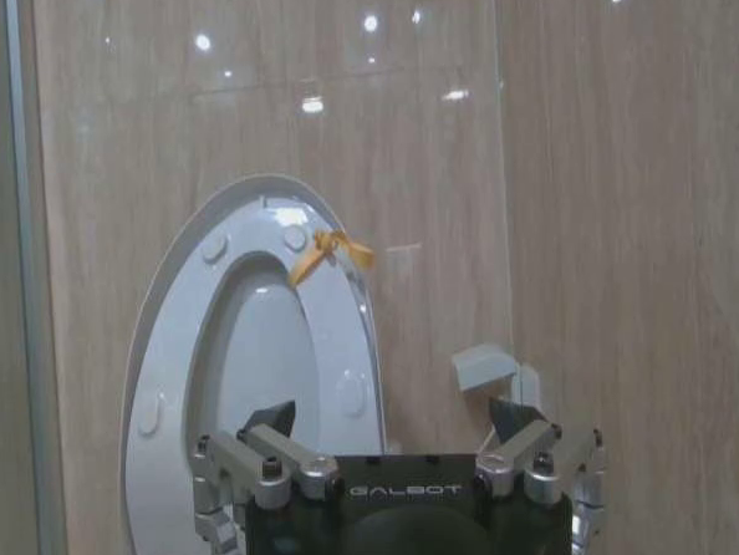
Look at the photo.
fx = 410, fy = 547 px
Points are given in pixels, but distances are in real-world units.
Pixel (198,96) and pixel (633,265) sit about 90.8 centimeters from each other.
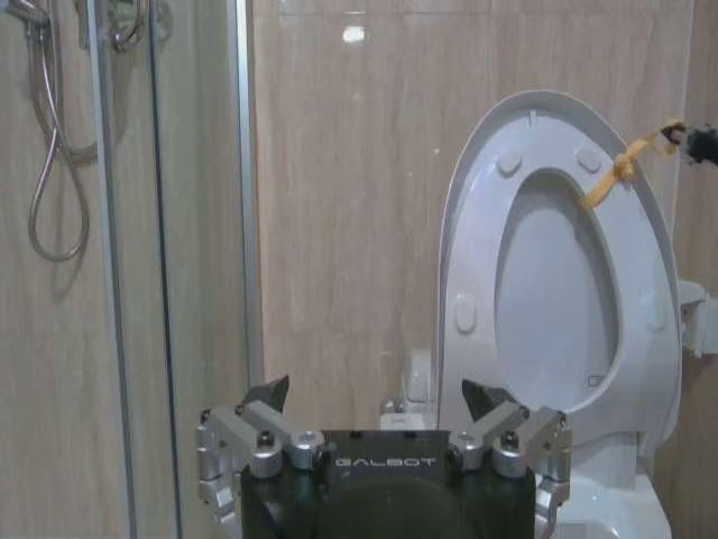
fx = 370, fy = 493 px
Pixel (56,76) and pixel (191,226) sit about 60.4 centimeters from each other.
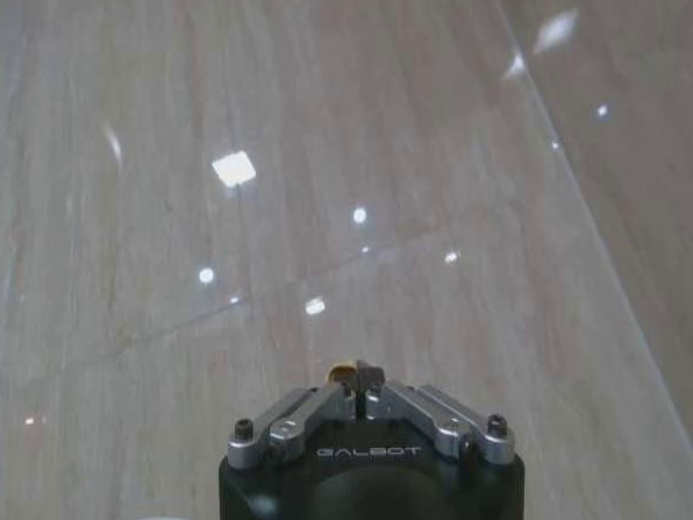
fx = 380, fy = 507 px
Pixel (176,152) and pixel (18,500) sit about 46.5 centimeters from each other.
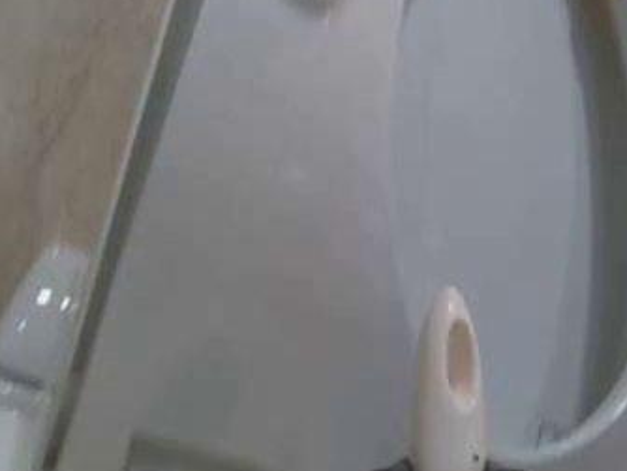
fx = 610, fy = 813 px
Pixel (171,194) and pixel (269,368) sit about 6.4 centimeters from each other.
